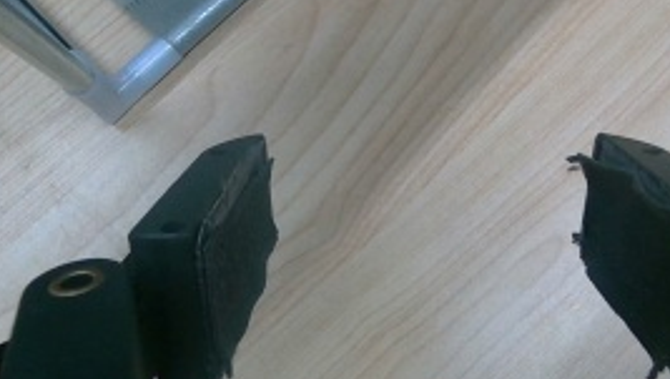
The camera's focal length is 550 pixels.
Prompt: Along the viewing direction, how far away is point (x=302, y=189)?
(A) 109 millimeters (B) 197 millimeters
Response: (B) 197 millimeters

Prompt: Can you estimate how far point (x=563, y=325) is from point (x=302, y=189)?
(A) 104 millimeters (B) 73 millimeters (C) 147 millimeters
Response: (A) 104 millimeters

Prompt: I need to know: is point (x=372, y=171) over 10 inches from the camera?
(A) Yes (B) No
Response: (B) No

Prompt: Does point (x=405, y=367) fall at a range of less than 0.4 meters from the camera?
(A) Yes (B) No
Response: (A) Yes

